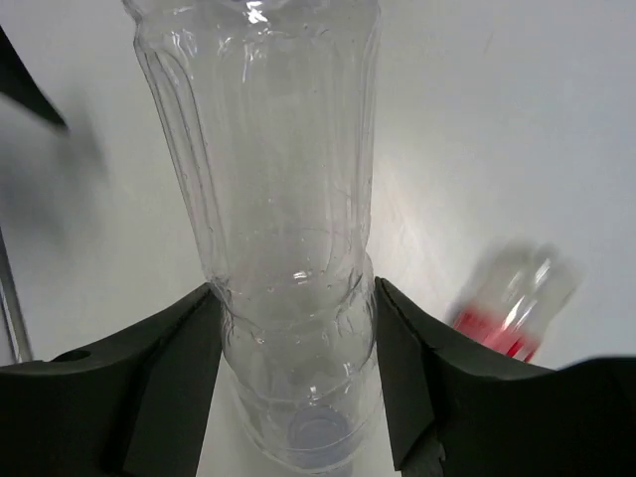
**Question:** Is the red label at (489, 326) more distant from the camera than 500 mm?
**Answer:** no

**Question:** Depth estimate for pixel (462, 317), please.
**Answer:** 321 mm

**Question:** How far is pixel (375, 259) from me, looking through this camera?
**Answer:** 355 mm

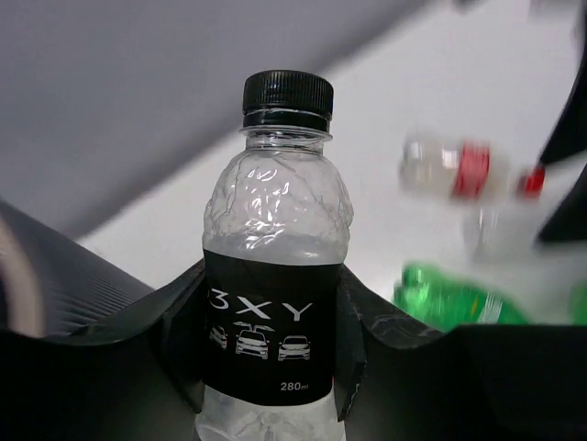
**Question:** Is pixel (356, 16) more distant from the camera than 1100 mm?
**Answer:** no

**Question:** Depth estimate for the black-label bottle at (275, 230), please.
**Answer:** 105 mm

**Question:** How far is pixel (526, 343) from me, looking through this camera?
**Answer:** 32 mm

